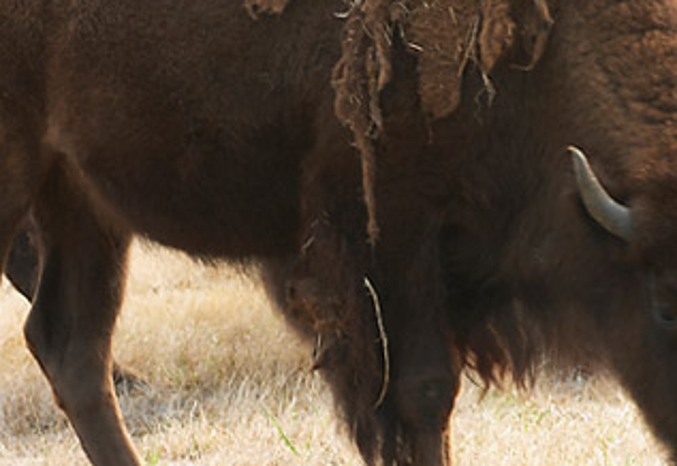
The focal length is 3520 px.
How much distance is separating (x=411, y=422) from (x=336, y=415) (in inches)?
9.3

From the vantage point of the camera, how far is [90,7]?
367 inches

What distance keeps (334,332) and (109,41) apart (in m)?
0.98

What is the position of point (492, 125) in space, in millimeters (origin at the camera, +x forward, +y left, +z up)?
(8811, -384, 270)

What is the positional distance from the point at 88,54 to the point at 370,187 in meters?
0.98

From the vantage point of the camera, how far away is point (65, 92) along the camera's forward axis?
9.42m

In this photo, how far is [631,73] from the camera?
8659 mm

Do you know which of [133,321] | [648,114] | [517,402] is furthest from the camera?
[133,321]

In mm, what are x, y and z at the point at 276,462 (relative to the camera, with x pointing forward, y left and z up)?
(11559, 203, -753)

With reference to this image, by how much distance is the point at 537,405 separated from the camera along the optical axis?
12437mm

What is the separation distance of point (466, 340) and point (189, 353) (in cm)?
554

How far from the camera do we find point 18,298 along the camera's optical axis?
17792 millimetres

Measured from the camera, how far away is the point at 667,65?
870cm

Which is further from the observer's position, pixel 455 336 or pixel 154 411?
pixel 154 411

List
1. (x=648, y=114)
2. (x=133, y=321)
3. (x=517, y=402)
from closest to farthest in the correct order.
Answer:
1. (x=648, y=114)
2. (x=517, y=402)
3. (x=133, y=321)

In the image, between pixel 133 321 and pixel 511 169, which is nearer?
pixel 511 169

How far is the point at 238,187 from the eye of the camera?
365 inches

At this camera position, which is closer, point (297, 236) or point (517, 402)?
point (297, 236)

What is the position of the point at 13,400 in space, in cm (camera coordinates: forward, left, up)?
(1350, 124, -64)

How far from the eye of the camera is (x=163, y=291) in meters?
16.9

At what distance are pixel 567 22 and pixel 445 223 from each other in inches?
23.6

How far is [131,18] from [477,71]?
1.02 meters

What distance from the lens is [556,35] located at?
28.9 feet
